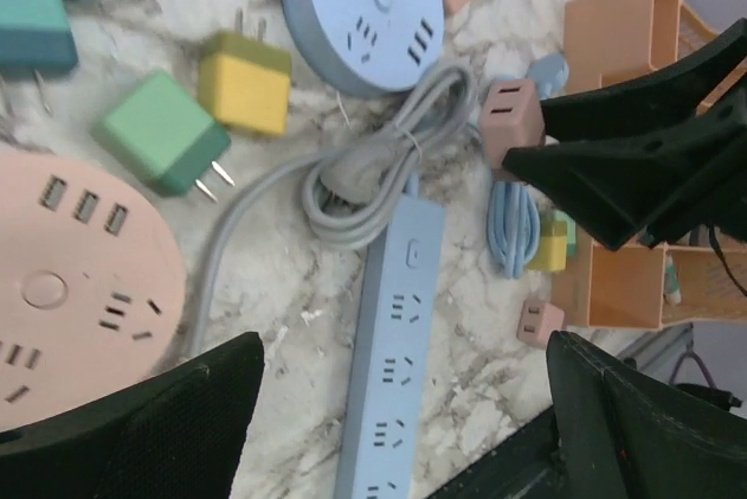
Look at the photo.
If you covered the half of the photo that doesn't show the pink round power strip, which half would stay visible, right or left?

left

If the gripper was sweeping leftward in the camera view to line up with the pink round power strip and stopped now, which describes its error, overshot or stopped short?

stopped short

